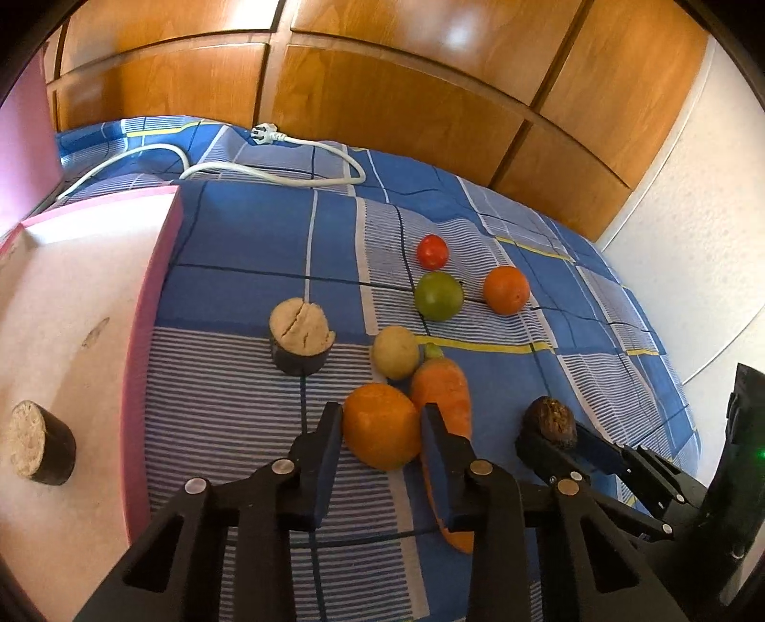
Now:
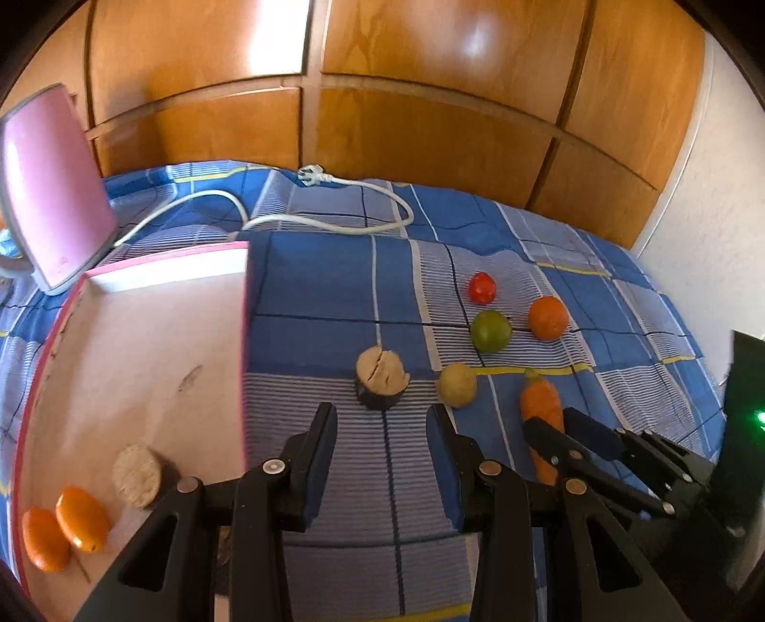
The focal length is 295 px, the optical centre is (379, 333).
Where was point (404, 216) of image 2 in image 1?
[355, 176]
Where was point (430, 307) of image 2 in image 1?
[371, 266]
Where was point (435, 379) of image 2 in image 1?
[369, 345]
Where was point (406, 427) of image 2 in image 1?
[329, 399]
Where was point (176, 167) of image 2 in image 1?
[130, 121]
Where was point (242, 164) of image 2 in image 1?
[195, 120]
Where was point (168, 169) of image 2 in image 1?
[122, 123]
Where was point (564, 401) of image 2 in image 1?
[522, 381]
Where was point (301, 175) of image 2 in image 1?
[254, 133]
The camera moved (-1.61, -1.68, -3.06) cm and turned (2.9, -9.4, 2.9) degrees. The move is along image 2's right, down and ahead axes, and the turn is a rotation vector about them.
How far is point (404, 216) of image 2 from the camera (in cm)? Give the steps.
Match in image 1: (355, 176)
Lens distortion: too large to triangulate
Estimated depth ~ 33.4 cm
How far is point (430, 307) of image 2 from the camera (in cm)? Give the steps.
Match in image 1: (371, 266)
Lens distortion: small
Corrected for the turn = (371, 266) rotated by (-2.9, 9.4, -2.9) degrees = (416, 280)
Parallax in y = 280 - 307 = -27 px
Pixels from centre = 280 - 333 = -53 px
Depth = (focal length * move down - pixels from centre * move ahead) / parallax = (295 * (-1.68) - (-53) * (-3.06)) / (-27) = (-495.6 - 162.18) / (-27) = -657.78 / (-27) = 24.4 cm
